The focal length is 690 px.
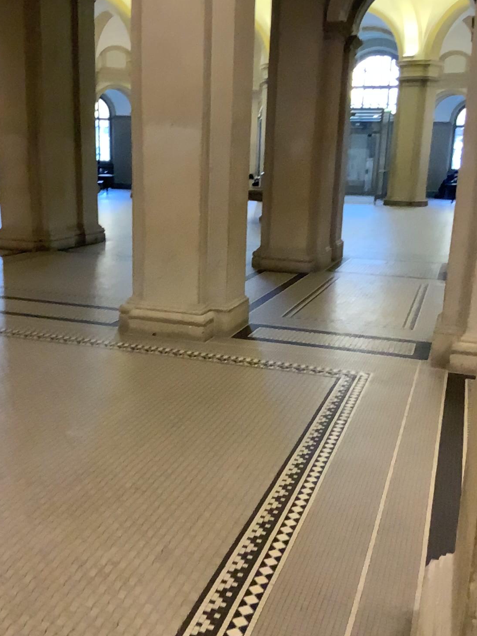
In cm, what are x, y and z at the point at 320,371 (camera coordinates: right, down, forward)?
(58, 38, 491)

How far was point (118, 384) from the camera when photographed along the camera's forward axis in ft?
14.9

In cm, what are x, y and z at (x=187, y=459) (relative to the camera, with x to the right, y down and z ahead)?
(-26, 71, 348)

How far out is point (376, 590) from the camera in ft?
8.08

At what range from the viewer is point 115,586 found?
2.41 meters

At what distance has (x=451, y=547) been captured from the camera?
260 centimetres

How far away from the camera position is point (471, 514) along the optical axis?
55.6 inches

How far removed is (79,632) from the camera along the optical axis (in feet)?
7.09

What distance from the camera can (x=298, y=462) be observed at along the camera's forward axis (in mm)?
3488

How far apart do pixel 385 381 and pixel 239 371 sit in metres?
1.01

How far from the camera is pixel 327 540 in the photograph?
2776 millimetres

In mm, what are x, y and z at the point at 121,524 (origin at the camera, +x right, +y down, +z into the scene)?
(-480, 851, 2830)

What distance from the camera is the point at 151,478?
3254 mm

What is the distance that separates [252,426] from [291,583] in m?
1.49
